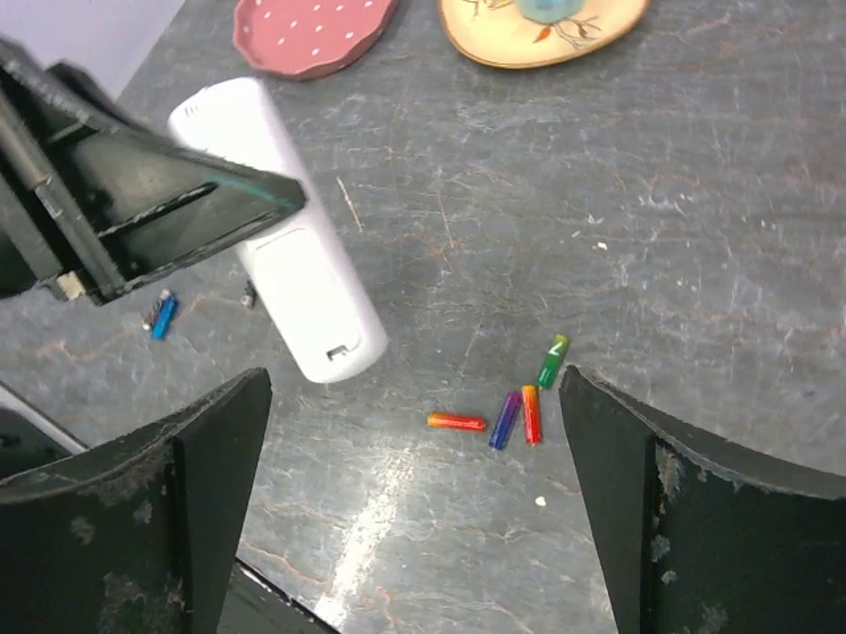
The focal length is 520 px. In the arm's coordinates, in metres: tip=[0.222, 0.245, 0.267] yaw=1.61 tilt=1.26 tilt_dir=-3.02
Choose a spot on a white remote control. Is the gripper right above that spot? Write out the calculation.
White remote control: at (298, 264)
Where the gripper would land: (504, 460)
Offset right in the picture ≈ -0.065 m
Offset up in the picture ≈ 0.070 m
Picture right, in the arm's axes = (cos(yaw), sin(yaw)) = (cos(1.61), sin(1.61)) = (-0.039, 0.999)
Picture up, in the arm's axes = (-sin(yaw), cos(yaw)) = (-0.999, -0.039)
Move = offset right × picture right + offset up × picture up = -0.065 × (-0.039, 0.999) + 0.070 × (-0.999, -0.039) = (-0.067, -0.068) m
New position = tip + move = (0.222, 0.245) + (-0.067, -0.068) = (0.155, 0.177) m
Distance to move = √((-0.067)² + (-0.068)²) = 0.095 m
Lined up (within 0.02 m)? 0.095 ≥ 0.02, so no
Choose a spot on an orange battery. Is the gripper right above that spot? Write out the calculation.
Orange battery: at (530, 392)
Where the gripper would land: (504, 460)
Offset right in the picture ≈ 0.023 m
Offset up in the picture ≈ 0.047 m
Picture right, in the arm's axes = (cos(yaw), sin(yaw)) = (cos(1.61), sin(1.61)) = (-0.039, 0.999)
Picture up, in the arm's axes = (-sin(yaw), cos(yaw)) = (-0.999, -0.039)
Move = offset right × picture right + offset up × picture up = 0.023 × (-0.039, 0.999) + 0.047 × (-0.999, -0.039) = (-0.048, 0.021) m
New position = tip + move = (0.222, 0.245) + (-0.048, 0.021) = (0.174, 0.266) m
Distance to move = √((-0.048)² + 0.021²) = 0.052 m
Lined up (within 0.02 m)? 0.052 ≥ 0.02, so no
